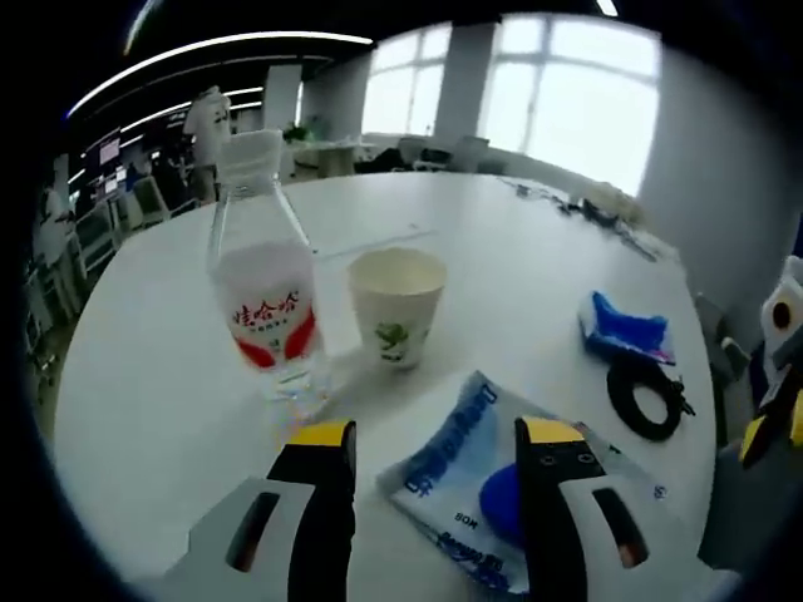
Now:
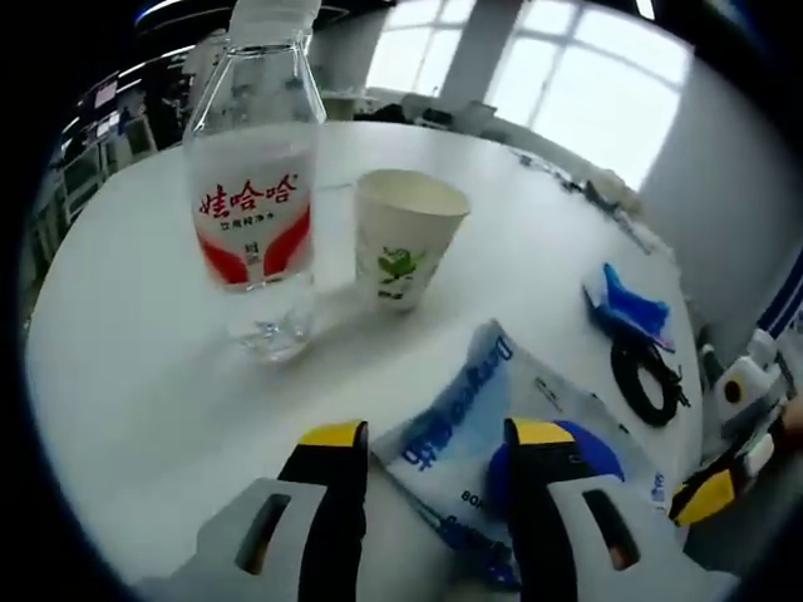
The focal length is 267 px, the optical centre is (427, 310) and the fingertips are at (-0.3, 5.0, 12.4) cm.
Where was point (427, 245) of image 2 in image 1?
[414, 317]
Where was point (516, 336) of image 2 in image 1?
[501, 381]
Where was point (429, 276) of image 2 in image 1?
[423, 338]
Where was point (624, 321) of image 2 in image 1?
[617, 345]
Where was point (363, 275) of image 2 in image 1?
[367, 343]
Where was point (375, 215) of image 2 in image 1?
[366, 300]
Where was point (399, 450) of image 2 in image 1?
[402, 481]
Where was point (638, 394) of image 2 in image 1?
[633, 413]
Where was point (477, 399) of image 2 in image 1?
[467, 438]
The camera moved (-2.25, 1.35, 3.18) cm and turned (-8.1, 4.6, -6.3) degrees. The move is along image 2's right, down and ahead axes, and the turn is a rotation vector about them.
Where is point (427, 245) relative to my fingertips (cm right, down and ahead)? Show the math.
Match in image 1: (414, 317)
Lens distortion: small
With the camera's turn undone = (414, 317) rotated by (8.1, -4.6, 6.3) degrees = (394, 276)
Shift in x = 394 - 427 = -33 px
Pixels from centre = 394 - 427 = -33 px
Depth = (focal length * move right - pixels from centre * move ahead) / shift = (267 * (-2.25) - (-33) * 3.18) / (-33) = (-600.75 - (-104.94)) / (-33) = -495.81 / (-33) = 15.0 cm
Right of the camera = (x - centre x) * depth / focal length = (427 - 427) * 15.0 / 267 = 0.0 cm
Down from the camera = (y - centre y) * depth / focal length = (245 - 310) * 15.0 / 267 = -3.7 cm
From the fingertips = (right, down, depth) - fingertips = (0.0, -3.7, 15.0) - (-0.3, 5.0, 12.4) = (0.3, -8.7, 2.6) cm
Would closing now pinch that exact spot? no
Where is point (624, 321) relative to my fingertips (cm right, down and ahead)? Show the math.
Match in image 1: (617, 345)
Lens distortion: too large to triangulate
Depth: about 22.3 cm
Right of the camera: about 20.5 cm
Down from the camera: about 1.2 cm
From the fingertips = (right, down, depth) - fingertips = (20.5, 1.2, 22.3) - (-0.3, 5.0, 12.4) = (20.8, -3.8, 9.9) cm
Would closing now pinch that exact spot? no
